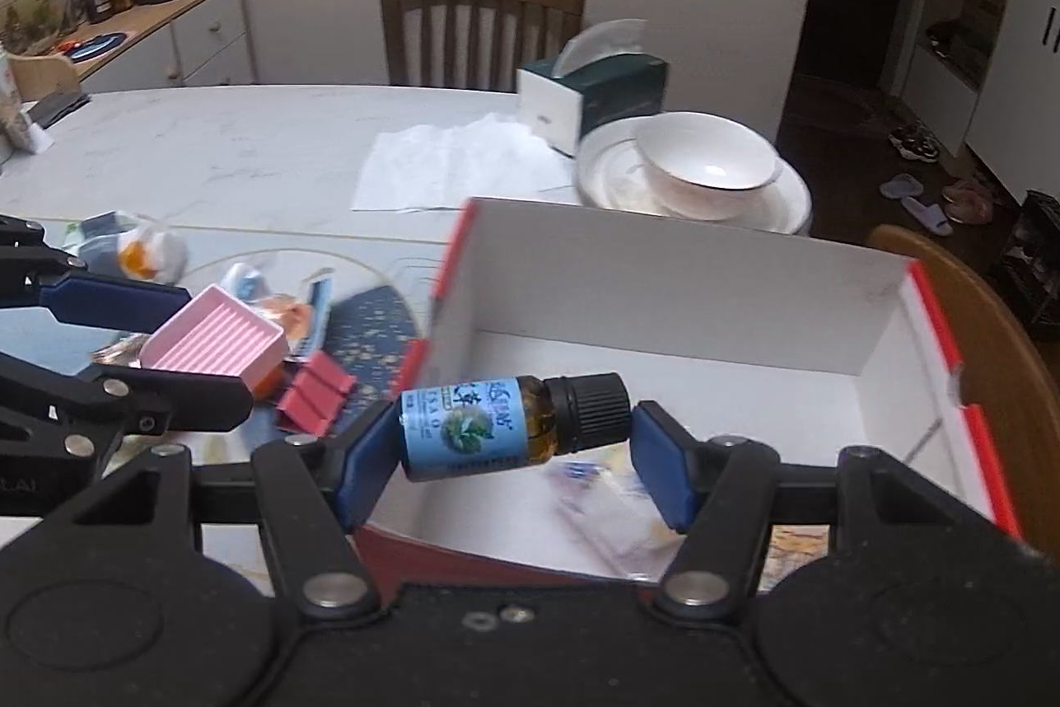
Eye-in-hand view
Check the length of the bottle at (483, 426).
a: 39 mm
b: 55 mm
b
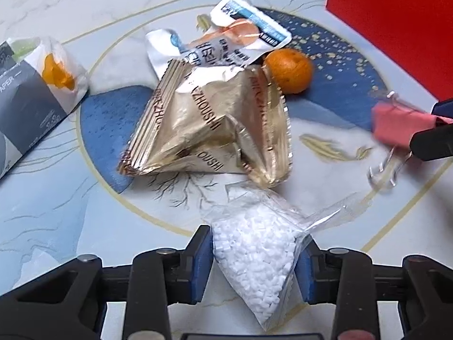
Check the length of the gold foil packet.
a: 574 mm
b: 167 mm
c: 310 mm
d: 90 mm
d
